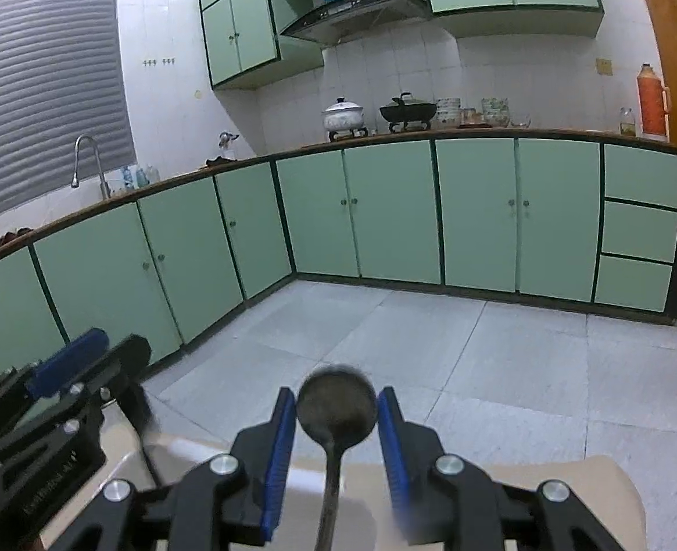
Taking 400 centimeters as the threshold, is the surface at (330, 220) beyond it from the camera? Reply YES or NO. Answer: NO
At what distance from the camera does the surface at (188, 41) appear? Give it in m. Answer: The surface at (188, 41) sits about 1.897 meters away.
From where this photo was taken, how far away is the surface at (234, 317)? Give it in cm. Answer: About 183.0 centimeters.
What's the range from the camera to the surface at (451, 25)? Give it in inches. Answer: It's roughly 54.4 inches from the lens.
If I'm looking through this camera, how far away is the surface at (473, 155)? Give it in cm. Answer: Close to 136.7 centimeters.
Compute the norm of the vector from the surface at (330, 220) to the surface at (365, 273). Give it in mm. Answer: 339 millimeters or so.
